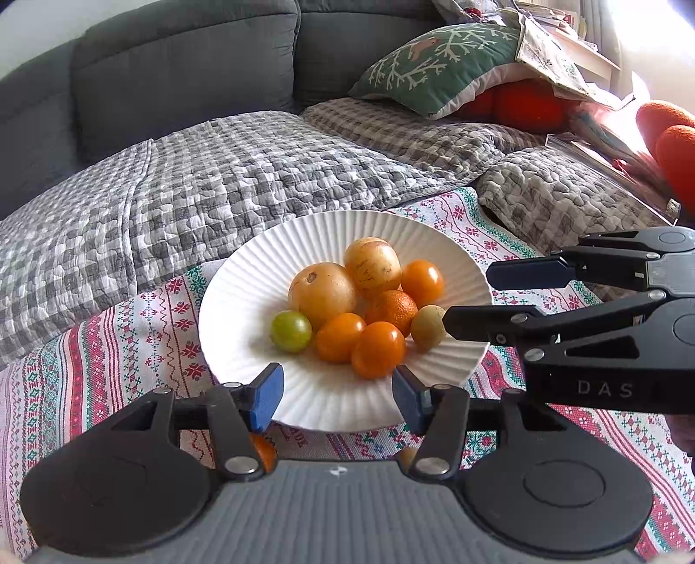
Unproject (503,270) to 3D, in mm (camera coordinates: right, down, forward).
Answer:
(95, -15, 168)

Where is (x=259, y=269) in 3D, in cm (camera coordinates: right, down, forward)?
(-6.7, -2.4, 26.9)

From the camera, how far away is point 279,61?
624 mm

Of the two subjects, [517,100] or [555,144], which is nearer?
[555,144]

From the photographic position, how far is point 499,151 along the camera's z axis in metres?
0.386

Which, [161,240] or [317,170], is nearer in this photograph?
[161,240]

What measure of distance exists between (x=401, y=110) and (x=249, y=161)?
1.179 feet

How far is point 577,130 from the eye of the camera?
1.345 ft

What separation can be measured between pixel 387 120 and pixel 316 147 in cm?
20.6

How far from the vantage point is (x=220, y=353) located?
0.657ft

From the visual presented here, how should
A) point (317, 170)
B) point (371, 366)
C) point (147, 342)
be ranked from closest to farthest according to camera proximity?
point (371, 366), point (147, 342), point (317, 170)

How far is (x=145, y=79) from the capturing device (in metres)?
0.520

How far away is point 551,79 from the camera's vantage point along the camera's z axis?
36.1cm

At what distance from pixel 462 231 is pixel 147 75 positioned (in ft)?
2.458

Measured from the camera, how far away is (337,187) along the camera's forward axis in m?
0.344

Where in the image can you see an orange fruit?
[263,451]

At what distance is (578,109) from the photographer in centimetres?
39.2

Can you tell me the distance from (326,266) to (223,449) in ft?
0.598
